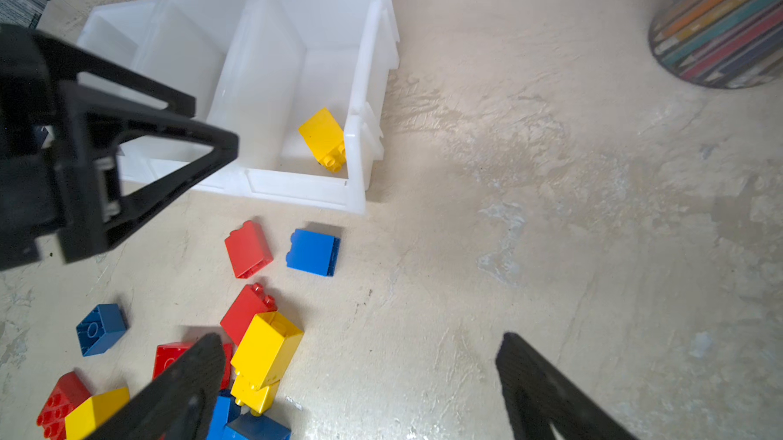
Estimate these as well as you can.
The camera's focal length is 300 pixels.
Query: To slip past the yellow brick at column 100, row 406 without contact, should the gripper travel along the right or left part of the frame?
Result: right
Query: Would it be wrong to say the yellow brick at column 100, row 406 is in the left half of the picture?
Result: no
